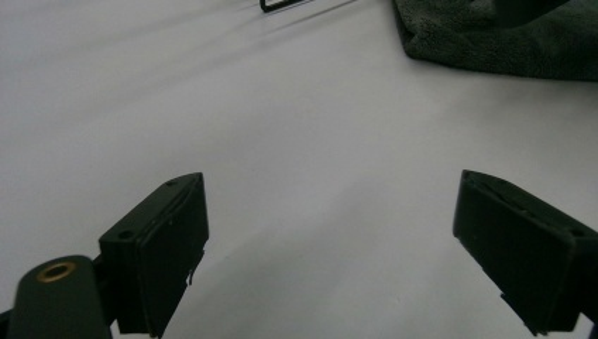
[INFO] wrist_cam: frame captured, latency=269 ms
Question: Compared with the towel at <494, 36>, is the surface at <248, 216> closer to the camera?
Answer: Yep.

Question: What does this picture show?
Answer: Two black gripper fingers are held over a mostly bare white surface, with a dark grey towel at the top right and part of a thin black wire object at the top edge.

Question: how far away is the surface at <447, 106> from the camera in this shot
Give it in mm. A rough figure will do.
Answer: 199

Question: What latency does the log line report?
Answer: The reported latency is 269 ms.

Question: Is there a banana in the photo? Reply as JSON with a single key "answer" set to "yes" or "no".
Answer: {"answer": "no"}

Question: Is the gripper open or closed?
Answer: The gripper is open.

